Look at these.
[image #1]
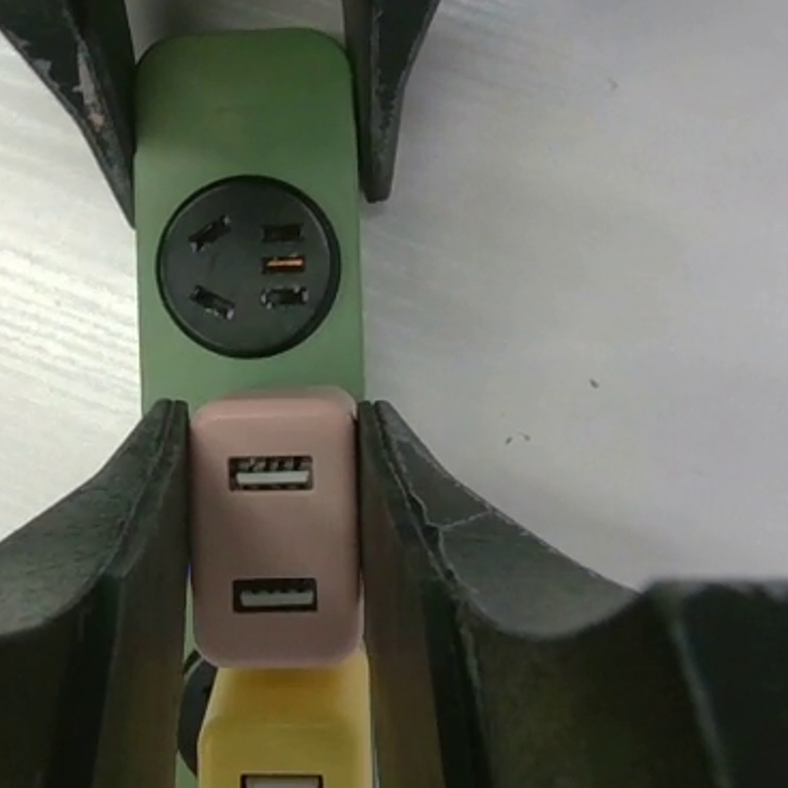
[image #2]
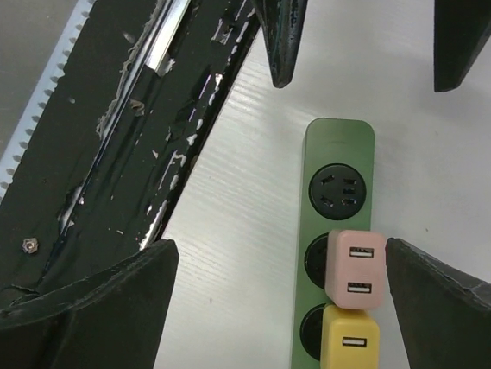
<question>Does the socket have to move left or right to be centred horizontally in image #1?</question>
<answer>Right</answer>
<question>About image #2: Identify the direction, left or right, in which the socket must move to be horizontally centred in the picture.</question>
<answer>Left</answer>
